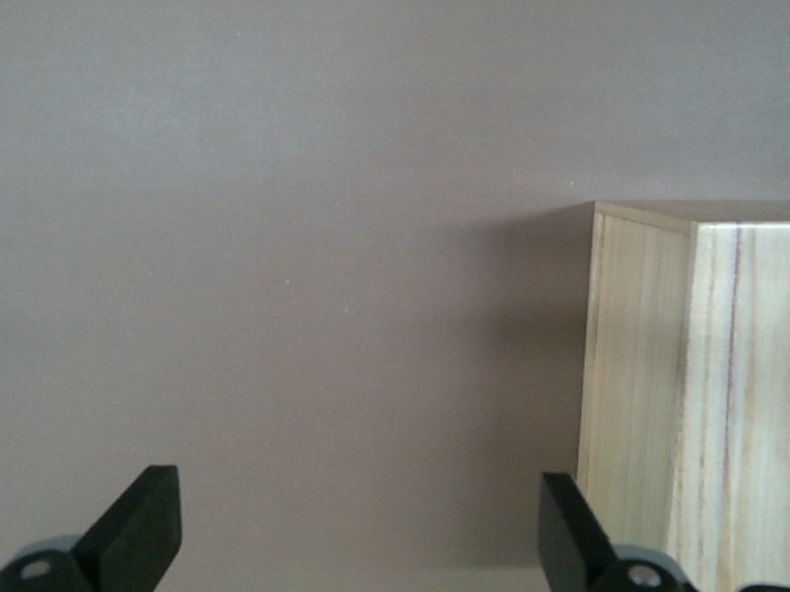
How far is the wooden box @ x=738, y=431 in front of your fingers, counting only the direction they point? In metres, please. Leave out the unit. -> 0.265
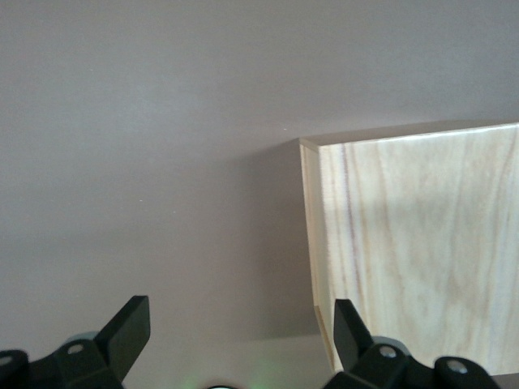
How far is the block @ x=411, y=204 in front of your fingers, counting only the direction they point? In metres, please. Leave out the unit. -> 0.219
